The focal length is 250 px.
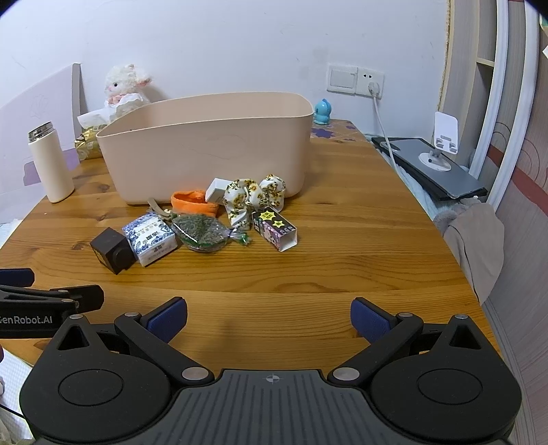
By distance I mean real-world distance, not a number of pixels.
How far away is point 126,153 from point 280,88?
529 millimetres

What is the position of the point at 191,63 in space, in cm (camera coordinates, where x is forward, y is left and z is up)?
(57.4, 22.4, 49.9)

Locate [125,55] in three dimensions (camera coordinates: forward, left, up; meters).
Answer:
(0.526, 0.435, 0.553)

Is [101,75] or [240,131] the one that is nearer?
[240,131]

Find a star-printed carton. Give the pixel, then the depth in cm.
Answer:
[274, 227], 26.3 cm

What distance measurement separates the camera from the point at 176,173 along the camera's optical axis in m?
0.294

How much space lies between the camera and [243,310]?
0.217m

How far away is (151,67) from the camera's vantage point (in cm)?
56.7

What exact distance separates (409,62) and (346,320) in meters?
0.772

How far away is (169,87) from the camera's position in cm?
61.8

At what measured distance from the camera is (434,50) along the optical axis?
50.1cm

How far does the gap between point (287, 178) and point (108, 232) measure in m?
0.224

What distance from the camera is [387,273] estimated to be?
24.7 centimetres

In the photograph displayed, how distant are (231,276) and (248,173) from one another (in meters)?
0.127

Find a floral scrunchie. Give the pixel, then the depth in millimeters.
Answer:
(253, 195), 275 millimeters

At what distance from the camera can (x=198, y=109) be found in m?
0.414

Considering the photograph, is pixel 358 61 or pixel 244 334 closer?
pixel 244 334

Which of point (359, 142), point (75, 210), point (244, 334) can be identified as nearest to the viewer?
point (244, 334)

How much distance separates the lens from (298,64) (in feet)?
1.920
